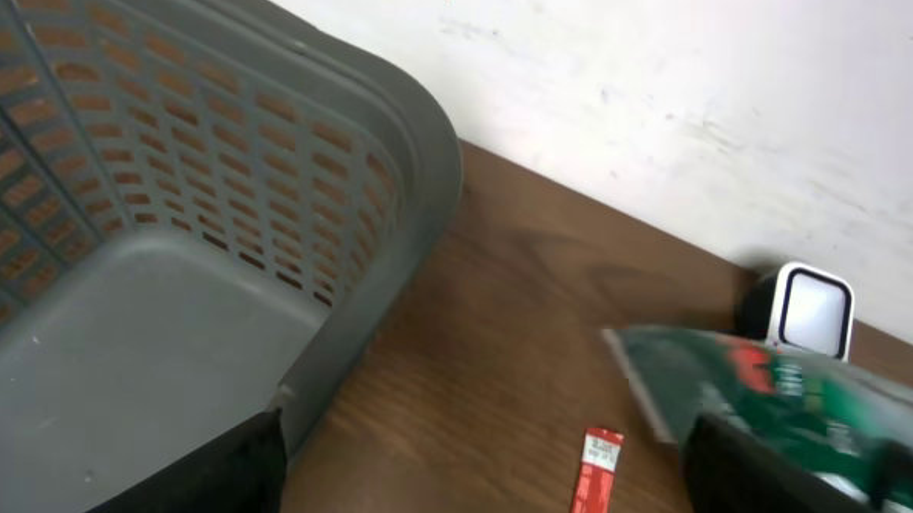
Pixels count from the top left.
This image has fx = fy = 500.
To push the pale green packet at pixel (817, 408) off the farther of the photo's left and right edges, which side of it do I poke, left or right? Right
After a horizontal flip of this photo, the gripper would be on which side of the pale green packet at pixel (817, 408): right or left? Right
